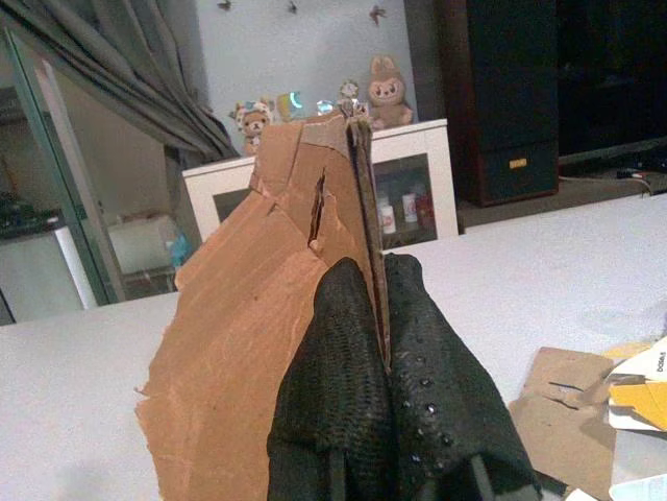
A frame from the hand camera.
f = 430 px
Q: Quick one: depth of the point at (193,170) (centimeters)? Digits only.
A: 108.5
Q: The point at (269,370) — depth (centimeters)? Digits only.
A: 13.8
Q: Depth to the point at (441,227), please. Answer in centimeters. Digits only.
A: 116.0
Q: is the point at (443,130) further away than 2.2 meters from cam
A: No
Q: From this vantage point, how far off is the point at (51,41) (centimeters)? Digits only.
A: 124.2
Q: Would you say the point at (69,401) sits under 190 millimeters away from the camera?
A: No
